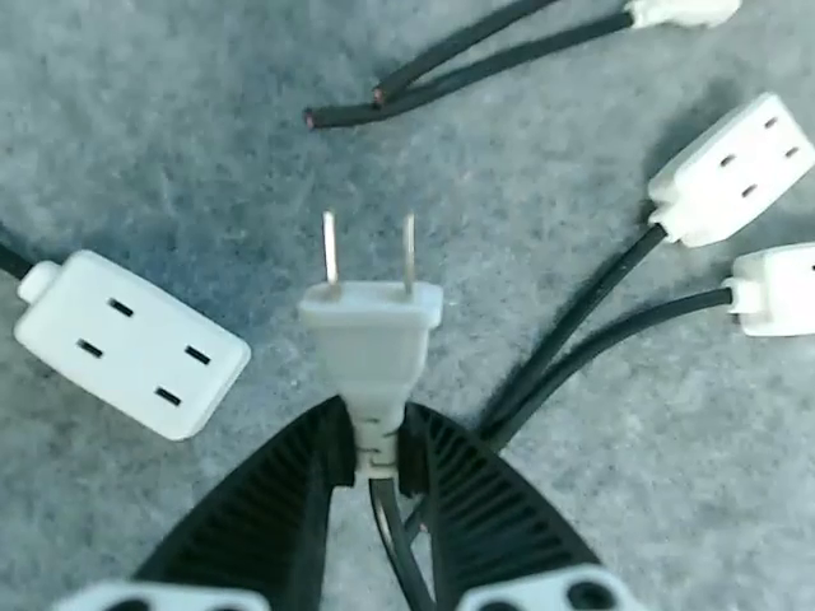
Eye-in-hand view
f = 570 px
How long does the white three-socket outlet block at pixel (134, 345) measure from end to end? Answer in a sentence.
At its longest, the white three-socket outlet block at pixel (134, 345) measures roughly 5.7 cm.
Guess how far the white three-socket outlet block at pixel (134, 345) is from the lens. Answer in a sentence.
The range from the camera to the white three-socket outlet block at pixel (134, 345) is 14.4 cm.
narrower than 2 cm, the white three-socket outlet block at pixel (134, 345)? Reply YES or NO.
NO.
